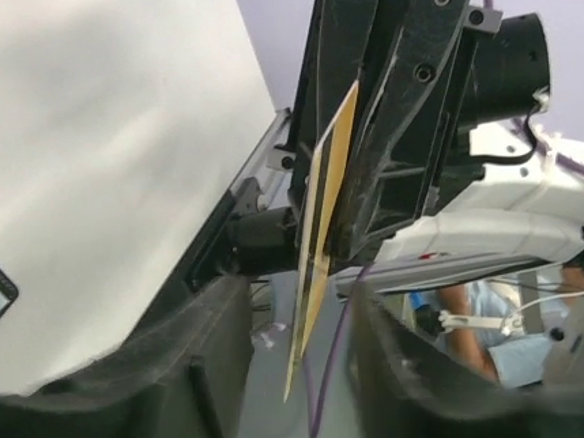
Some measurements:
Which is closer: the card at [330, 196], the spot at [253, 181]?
The card at [330, 196].
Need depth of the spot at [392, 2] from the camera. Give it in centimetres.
21.0 cm.
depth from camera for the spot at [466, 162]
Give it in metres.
0.355 m.
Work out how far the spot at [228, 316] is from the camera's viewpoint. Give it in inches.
4.8 in.
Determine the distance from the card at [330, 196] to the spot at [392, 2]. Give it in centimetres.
9.0 cm.
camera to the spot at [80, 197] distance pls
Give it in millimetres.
340 mm.
